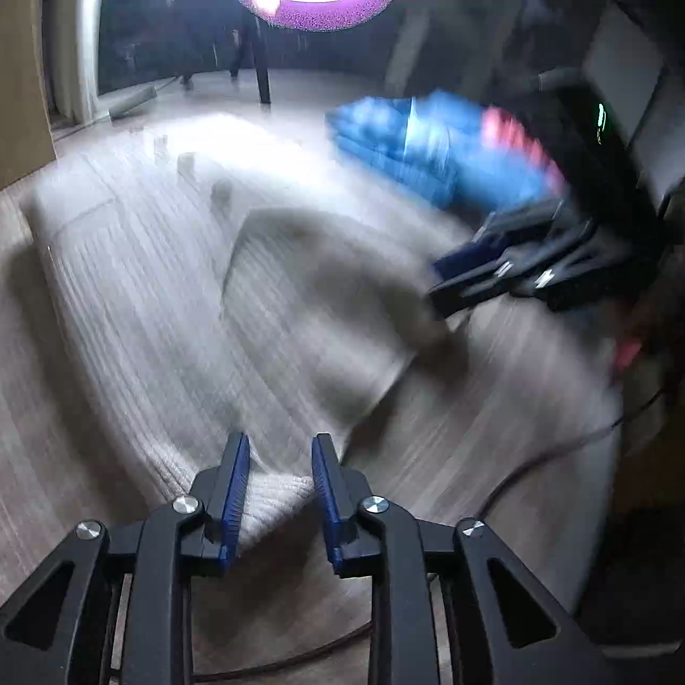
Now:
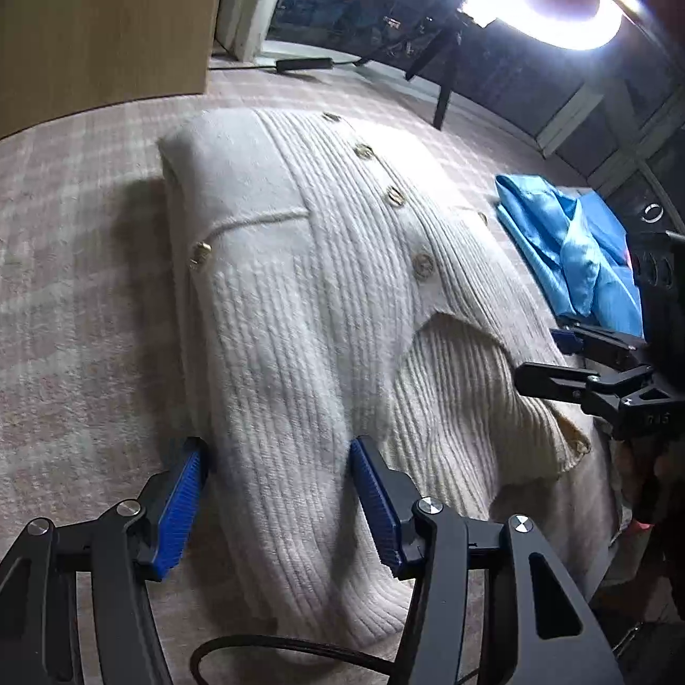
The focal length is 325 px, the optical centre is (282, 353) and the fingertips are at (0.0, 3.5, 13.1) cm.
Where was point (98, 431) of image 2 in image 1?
[28, 441]
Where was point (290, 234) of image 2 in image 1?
[102, 214]
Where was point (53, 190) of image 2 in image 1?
out of view
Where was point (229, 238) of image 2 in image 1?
[61, 236]
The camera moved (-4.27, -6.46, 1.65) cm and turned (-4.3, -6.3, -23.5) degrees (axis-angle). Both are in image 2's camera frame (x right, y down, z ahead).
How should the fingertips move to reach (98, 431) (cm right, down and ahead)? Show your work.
Same point in image 1: (28, 441)
Lens distortion: too large to triangulate
Depth by eye ≈ 13.3 cm
Right of the camera ≈ -8.7 cm
Down from the camera ≈ 3.7 cm
From the fingertips = (right, down, depth) − fingertips = (-8.7, 3.7, 13.3) − (0.0, 3.5, 13.1) = (-8.7, 0.2, 0.2) cm
Between the fingers? no
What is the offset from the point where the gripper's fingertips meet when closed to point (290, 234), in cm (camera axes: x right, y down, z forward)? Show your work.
Same point in image 1: (102, 214)
Lens distortion: too large to triangulate
Depth by eye ≈ 12.5 cm
Right of the camera ≈ 0.3 cm
Down from the camera ≈ -4.8 cm
From the fingertips = (right, down, depth) − fingertips = (0.3, -4.8, 12.5) − (0.0, 3.5, 13.1) = (0.3, -8.3, -0.6) cm
Between the fingers? no
